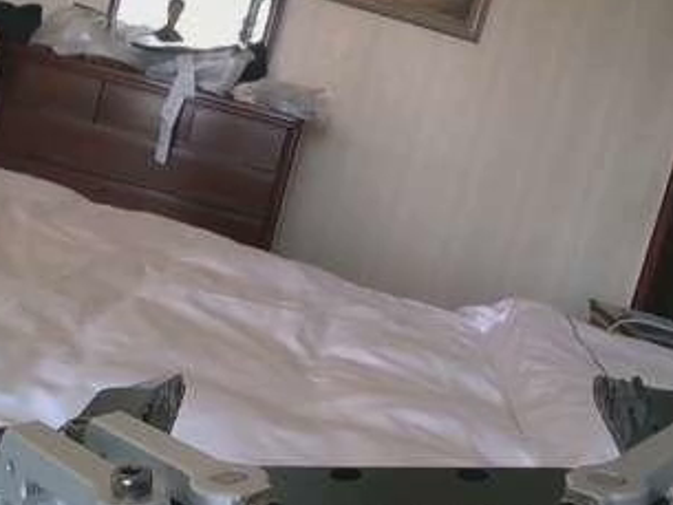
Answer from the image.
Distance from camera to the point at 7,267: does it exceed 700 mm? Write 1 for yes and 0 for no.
1
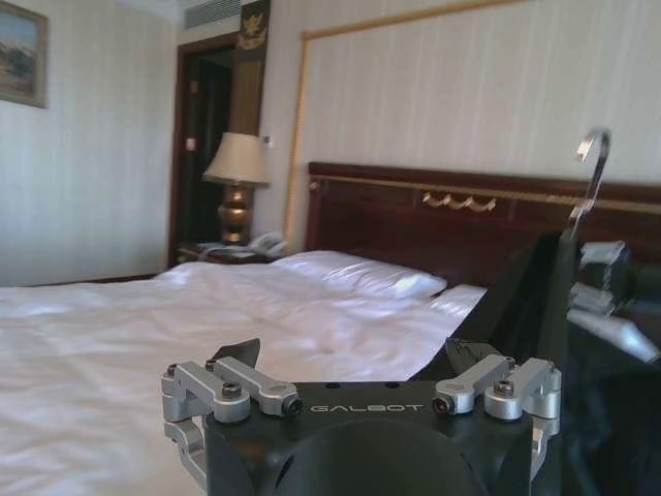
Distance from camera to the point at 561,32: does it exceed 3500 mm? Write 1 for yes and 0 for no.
0
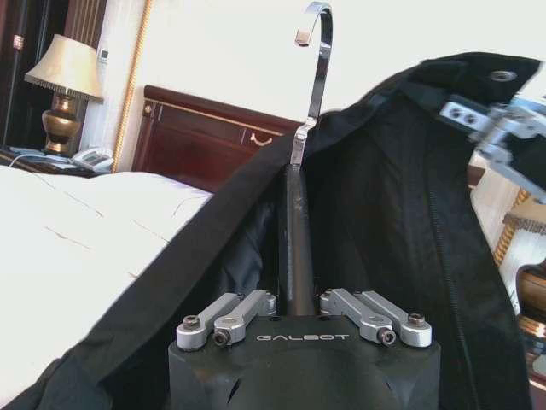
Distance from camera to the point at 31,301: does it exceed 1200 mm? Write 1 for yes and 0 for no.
0
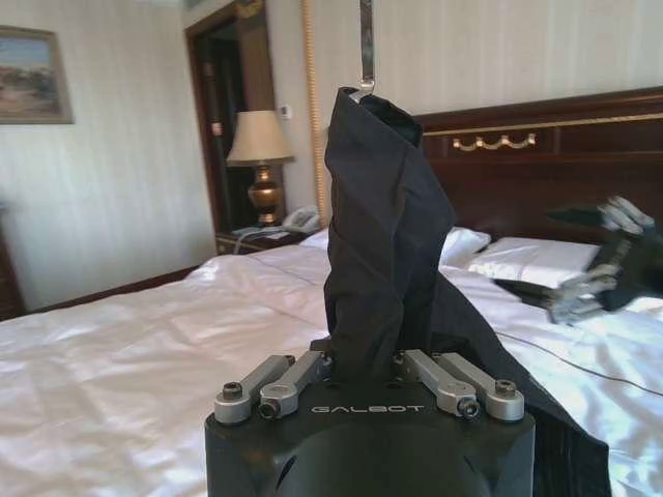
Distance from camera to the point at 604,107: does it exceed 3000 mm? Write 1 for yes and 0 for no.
0
